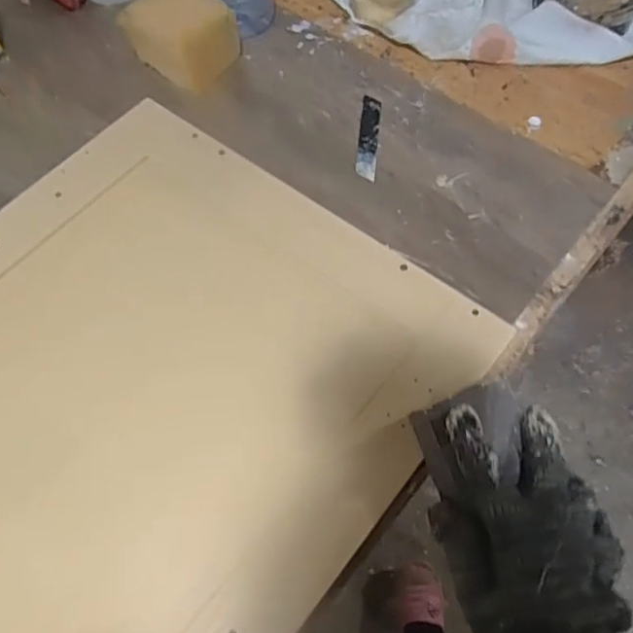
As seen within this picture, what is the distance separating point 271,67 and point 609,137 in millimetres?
324

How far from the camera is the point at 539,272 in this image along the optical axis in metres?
0.43

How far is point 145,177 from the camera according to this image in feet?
1.55

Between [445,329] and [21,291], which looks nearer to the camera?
[445,329]

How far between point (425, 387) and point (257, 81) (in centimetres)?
35.0

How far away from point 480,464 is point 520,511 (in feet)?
0.11

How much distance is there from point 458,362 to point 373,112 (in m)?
0.27

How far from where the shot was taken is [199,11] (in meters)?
0.49

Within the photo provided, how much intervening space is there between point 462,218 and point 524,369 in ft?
3.03

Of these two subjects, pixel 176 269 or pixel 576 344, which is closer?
pixel 176 269

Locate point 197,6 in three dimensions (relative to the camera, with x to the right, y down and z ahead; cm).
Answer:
(-10.2, -26.8, 49.5)

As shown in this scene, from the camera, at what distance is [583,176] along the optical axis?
1.564ft

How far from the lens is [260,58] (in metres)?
0.56

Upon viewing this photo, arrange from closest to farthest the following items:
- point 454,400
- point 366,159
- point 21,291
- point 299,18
point 454,400 → point 21,291 → point 366,159 → point 299,18

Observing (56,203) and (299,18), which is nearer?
(56,203)

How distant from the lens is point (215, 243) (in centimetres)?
44.2

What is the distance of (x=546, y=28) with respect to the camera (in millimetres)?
545

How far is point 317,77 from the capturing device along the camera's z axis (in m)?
0.55

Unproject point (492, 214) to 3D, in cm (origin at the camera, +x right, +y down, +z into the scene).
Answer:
(14.9, -8.5, 46.0)

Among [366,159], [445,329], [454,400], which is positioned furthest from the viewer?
[366,159]

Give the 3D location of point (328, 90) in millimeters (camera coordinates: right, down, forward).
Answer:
(12, -214, 534)

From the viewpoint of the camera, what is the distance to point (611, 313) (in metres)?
1.41

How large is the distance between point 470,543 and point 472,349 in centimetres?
13.3
